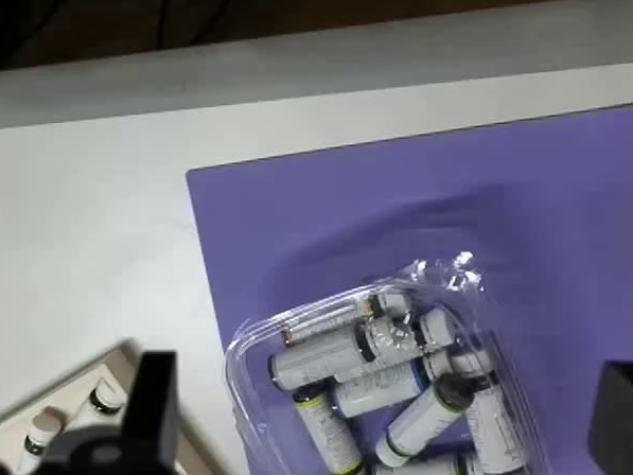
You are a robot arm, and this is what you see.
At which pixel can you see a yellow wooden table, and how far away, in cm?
I can't answer that: there isn't a yellow wooden table in the photo.

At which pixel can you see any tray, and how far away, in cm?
198,452, 55.2 cm

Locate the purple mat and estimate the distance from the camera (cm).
580,230, 46.7 cm

